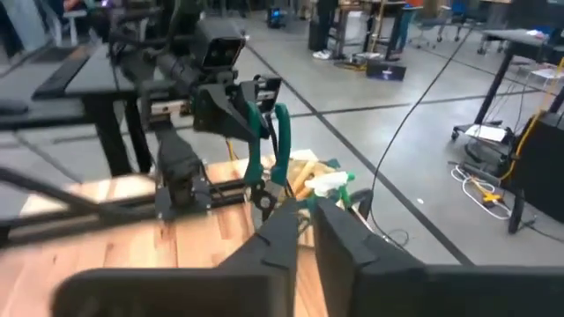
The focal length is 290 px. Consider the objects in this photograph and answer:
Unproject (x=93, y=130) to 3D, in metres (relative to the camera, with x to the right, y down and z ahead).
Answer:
(-1.736, -0.273, 2.646)

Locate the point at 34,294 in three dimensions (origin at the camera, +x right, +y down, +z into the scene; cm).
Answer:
(-42.8, 23.6, 49.5)

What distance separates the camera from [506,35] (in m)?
2.20

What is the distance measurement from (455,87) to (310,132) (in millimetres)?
2686

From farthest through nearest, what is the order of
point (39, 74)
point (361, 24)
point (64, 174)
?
point (361, 24) → point (64, 174) → point (39, 74)

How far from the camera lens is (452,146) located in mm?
2729

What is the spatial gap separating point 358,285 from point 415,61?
19.726 feet

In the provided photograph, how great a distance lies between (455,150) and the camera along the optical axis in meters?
2.67

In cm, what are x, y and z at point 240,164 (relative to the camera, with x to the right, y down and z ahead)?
(-11.5, 1.2, 83.4)

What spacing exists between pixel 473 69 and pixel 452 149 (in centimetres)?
324.8

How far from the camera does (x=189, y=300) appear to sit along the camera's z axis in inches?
1.38

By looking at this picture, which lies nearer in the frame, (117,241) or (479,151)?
(117,241)

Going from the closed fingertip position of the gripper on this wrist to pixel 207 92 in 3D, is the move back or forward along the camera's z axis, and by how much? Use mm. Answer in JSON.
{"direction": "forward", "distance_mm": 195}

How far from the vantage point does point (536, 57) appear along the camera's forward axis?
6.628 ft

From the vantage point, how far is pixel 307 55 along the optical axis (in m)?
5.17

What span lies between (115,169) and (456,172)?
8.071ft

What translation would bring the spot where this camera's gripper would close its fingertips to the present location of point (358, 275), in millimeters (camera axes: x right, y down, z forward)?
(7, 7, -46)

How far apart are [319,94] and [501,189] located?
2213 mm

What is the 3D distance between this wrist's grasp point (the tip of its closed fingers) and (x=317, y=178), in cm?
45.1

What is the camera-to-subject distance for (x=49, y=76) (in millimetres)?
1142

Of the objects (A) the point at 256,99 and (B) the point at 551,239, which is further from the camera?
(B) the point at 551,239

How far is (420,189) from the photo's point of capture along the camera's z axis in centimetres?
216.4

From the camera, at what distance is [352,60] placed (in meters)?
4.77

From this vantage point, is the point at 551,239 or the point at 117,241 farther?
the point at 551,239

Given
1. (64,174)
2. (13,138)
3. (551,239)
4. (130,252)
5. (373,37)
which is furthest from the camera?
(373,37)

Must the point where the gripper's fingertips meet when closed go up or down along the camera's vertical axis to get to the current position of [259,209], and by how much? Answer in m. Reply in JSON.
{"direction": "down", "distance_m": 0.042}

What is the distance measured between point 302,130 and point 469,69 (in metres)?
3.94
